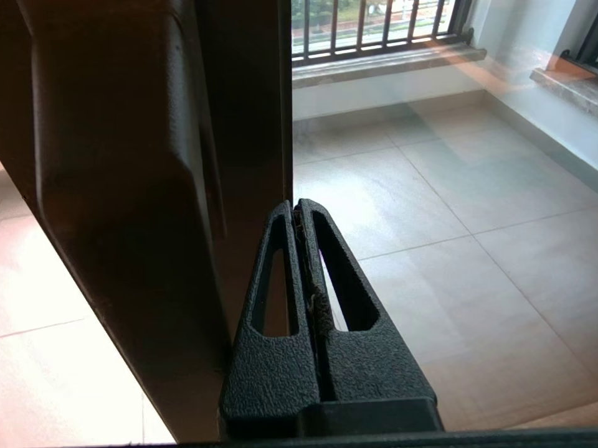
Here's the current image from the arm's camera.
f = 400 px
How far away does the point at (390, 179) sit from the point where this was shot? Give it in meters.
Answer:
Roughly 1.634 m.
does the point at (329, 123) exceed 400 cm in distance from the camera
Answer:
No.
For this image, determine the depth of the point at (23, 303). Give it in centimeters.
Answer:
Roughly 122.4 cm.
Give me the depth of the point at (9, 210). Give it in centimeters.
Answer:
Roughly 150.3 cm.
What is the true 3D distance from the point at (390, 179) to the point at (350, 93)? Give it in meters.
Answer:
Roughly 0.477 m.
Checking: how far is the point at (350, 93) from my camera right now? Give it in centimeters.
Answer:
Roughly 183.6 cm.
